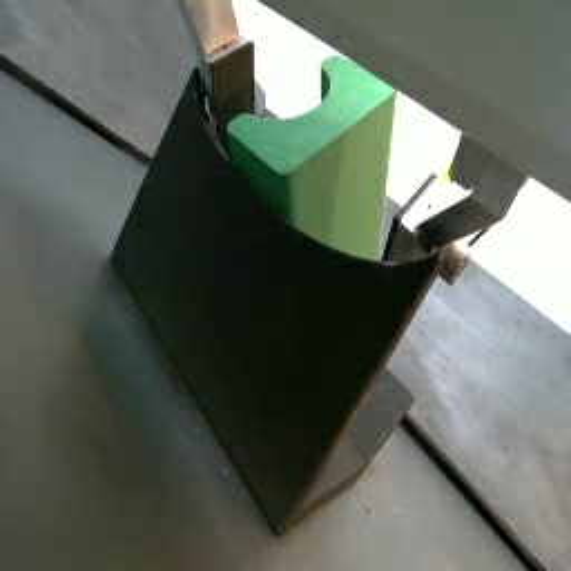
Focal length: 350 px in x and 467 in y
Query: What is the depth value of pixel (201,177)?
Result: Around 5.4 inches.
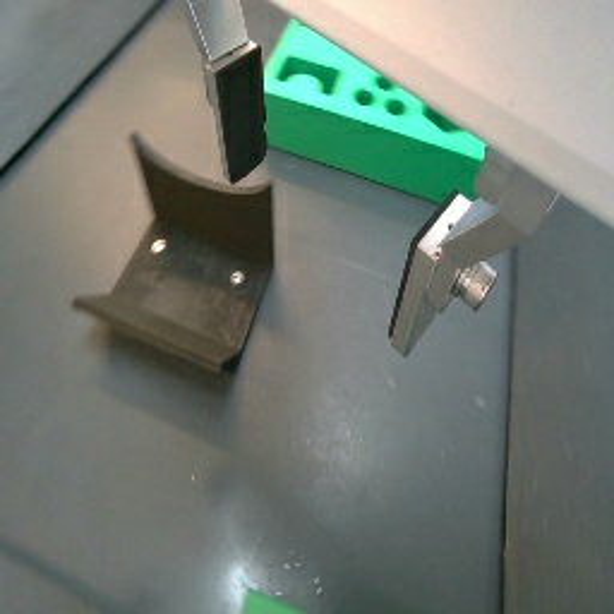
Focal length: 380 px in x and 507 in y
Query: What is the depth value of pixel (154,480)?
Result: Around 10.1 inches.
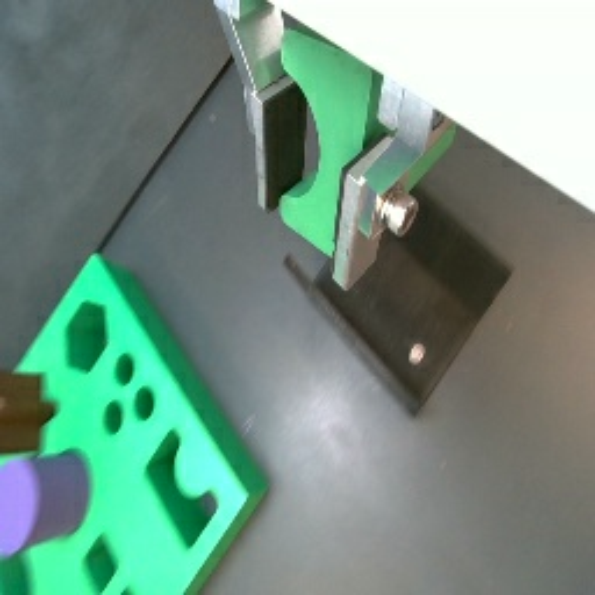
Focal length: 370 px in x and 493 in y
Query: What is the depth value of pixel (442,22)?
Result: Around 2.6 inches.
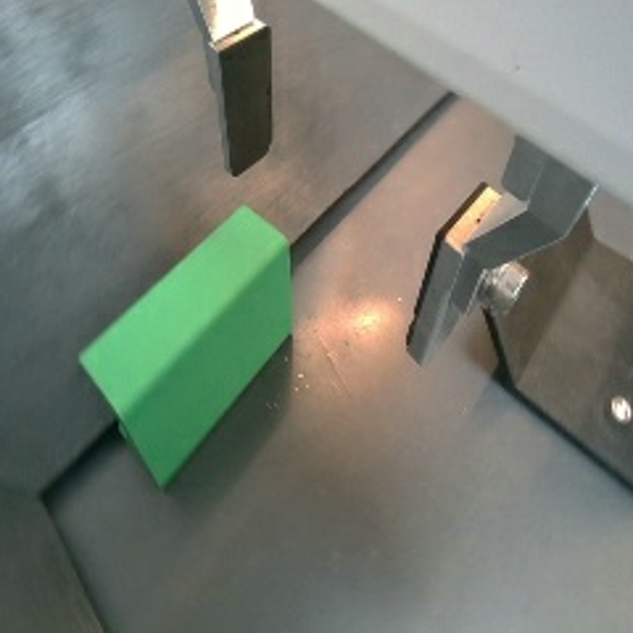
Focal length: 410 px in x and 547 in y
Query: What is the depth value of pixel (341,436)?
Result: Around 8.8 inches.
